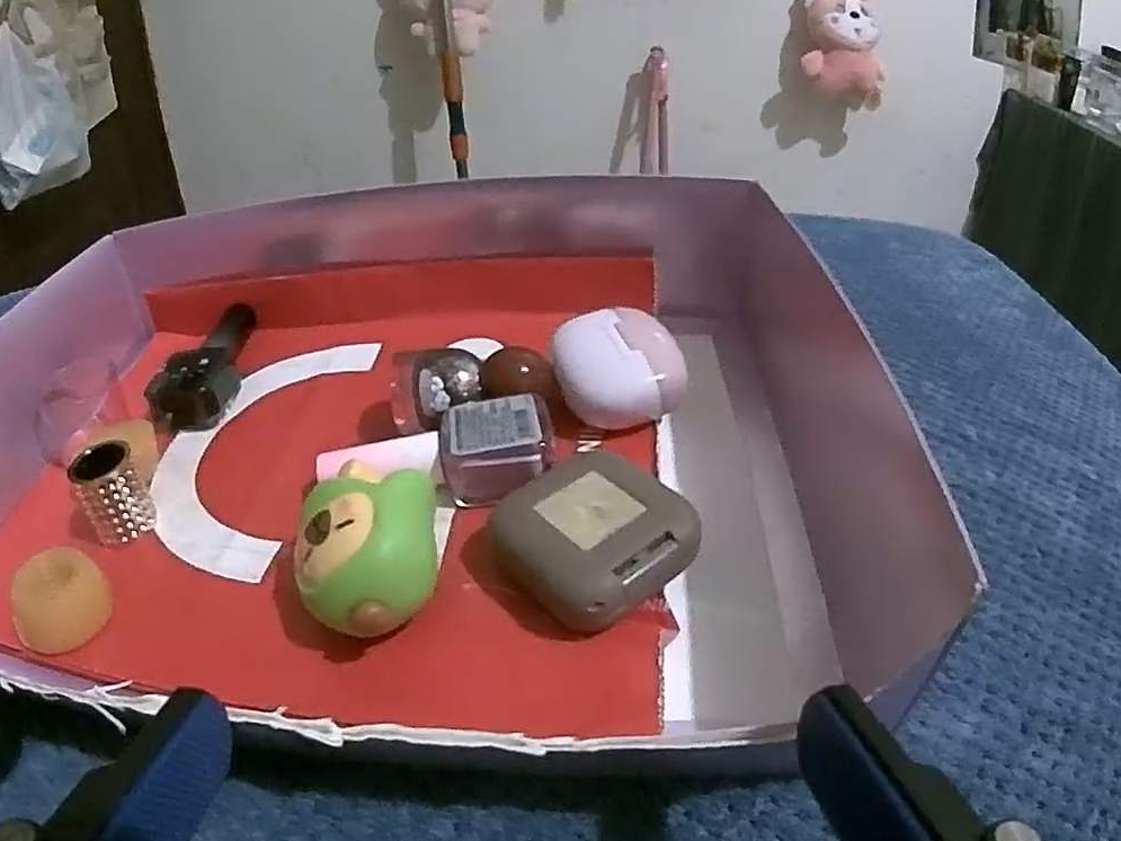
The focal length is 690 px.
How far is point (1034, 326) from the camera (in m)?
0.30
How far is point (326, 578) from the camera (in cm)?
16.7
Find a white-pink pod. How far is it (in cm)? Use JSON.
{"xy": [620, 368], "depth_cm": 23.0}
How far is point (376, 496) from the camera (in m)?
0.17
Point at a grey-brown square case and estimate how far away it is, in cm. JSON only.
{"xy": [597, 528], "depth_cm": 18.0}
